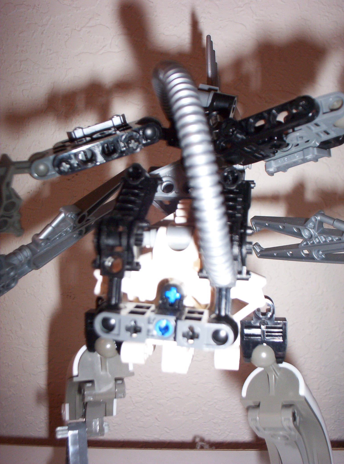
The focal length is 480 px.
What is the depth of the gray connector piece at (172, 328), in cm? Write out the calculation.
Edge pixels: (94, 319), (233, 332)
Actual span ≈ 4.1 cm
Span in the image = √((233 − 94)² + (332 − 319)²) = 140 px
Depth = focal length × actual span ÷ span in the image = 480 × 4.1 ÷ 140 = 14.1 cm
